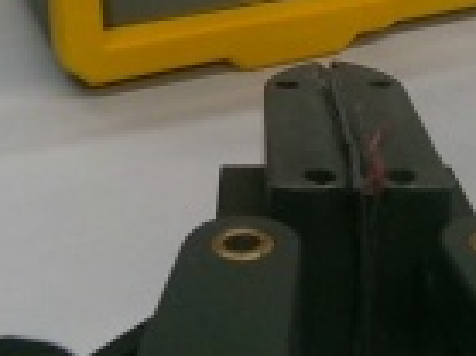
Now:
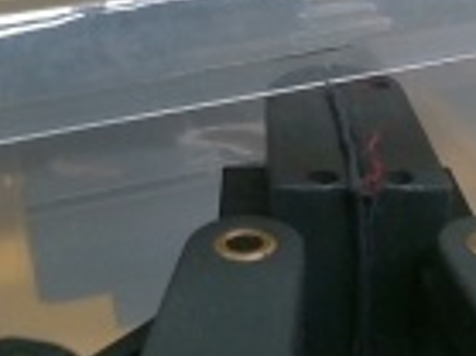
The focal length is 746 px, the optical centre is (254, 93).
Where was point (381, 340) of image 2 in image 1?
on the gripper
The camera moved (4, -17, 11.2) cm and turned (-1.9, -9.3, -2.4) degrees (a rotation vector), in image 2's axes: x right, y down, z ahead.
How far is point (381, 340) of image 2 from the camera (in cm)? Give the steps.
Match in image 1: it moves with the camera, so can't triangulate
Estimated depth ≈ 8.7 cm
